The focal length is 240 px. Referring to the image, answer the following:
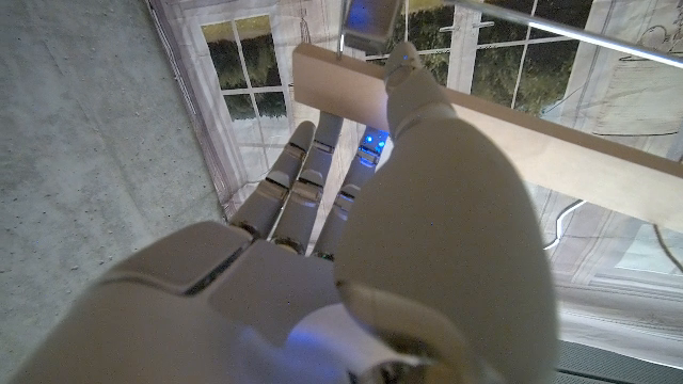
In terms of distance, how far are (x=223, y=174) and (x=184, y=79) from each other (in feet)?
0.793

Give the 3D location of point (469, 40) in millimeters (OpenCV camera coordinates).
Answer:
(211, -254, 406)

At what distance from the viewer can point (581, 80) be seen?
1.282 ft

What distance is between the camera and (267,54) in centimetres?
50.7

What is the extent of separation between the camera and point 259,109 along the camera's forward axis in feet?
1.885

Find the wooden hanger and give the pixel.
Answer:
(594, 141)

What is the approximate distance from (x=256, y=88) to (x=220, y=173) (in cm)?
28.6

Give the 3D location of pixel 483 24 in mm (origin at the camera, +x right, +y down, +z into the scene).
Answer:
(228, -269, 391)

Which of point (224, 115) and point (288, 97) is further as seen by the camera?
point (224, 115)

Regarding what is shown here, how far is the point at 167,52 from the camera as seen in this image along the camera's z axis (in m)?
0.560

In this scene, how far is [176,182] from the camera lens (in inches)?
26.30

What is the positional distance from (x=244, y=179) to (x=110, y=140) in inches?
11.35

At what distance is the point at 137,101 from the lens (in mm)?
557

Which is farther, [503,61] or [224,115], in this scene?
[224,115]

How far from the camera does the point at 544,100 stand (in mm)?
415

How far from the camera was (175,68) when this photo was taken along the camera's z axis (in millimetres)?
574

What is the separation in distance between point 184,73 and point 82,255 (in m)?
0.423

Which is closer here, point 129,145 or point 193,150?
point 129,145
